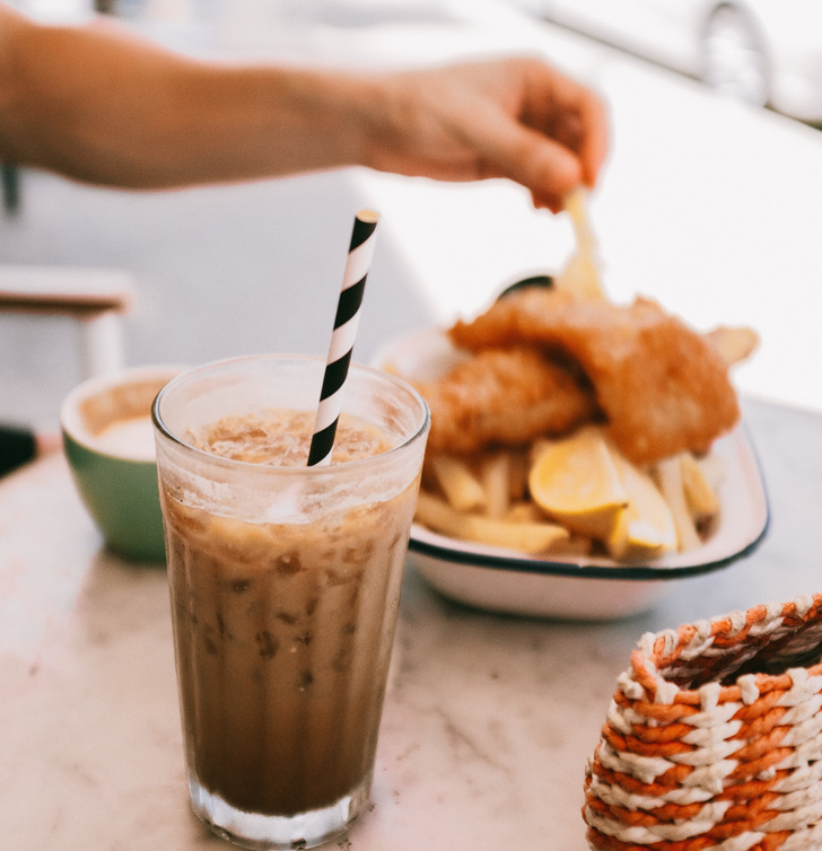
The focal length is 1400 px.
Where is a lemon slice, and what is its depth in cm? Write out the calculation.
Pixel: (579, 484)
Edge pixels: (560, 440), (604, 540)
Apparent span = sqrt((604 - 560)^2 + (540 - 440)^2) = 109 px
True span ≈ 4.5 cm
Distance from the camera = focal length * true span / apparent span = 1400 * 4.5 / 109 = 57.8 cm
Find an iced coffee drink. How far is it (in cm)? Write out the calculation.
Pixel: (283, 596)
Edge pixels: (277, 843), (290, 362)
Apparent span = sqrt((290 - 277)^2 + (843 - 362)^2) = 481 px
True span ≈ 16.2 cm
Distance from the camera = focal length * true span / apparent span = 1400 * 16.2 / 481 = 47.2 cm
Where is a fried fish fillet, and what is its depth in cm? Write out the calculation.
Pixel: (621, 367)
Edge pixels: (495, 304), (736, 421)
Apparent span = sqrt((736 - 495)^2 + (421 - 304)^2) = 268 px
True span ≈ 11.8 cm
Distance from the camera = focal length * true span / apparent span = 1400 * 11.8 / 268 = 61.6 cm
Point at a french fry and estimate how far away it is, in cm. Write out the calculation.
Pixel: (489, 527)
Edge pixels: (417, 511), (563, 543)
Apparent span = sqrt((563 - 417)^2 + (543 - 511)^2) = 149 px
True span ≈ 6.2 cm
Distance from the camera = focal length * true span / apparent span = 1400 * 6.2 / 149 = 58.3 cm
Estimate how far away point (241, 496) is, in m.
0.444
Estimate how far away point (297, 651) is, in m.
0.464
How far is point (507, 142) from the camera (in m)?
0.796
